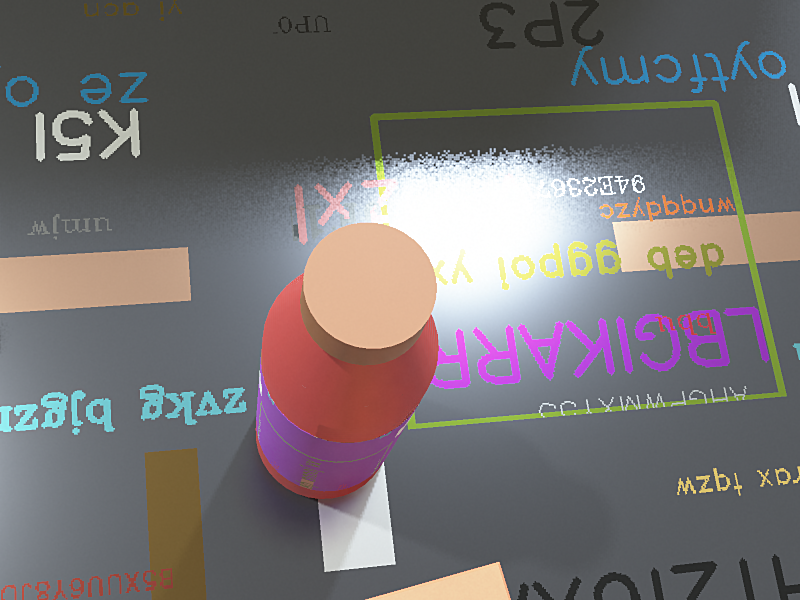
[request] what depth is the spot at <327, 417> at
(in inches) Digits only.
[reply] 11.2
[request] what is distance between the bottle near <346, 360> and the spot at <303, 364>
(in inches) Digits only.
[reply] 0.7
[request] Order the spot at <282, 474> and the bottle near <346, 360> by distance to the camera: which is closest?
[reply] bottle near <346, 360>
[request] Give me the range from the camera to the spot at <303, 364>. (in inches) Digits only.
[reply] 10.8
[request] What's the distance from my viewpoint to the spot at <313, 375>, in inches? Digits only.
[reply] 10.8
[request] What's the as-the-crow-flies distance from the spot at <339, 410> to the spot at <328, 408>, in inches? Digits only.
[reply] 0.1
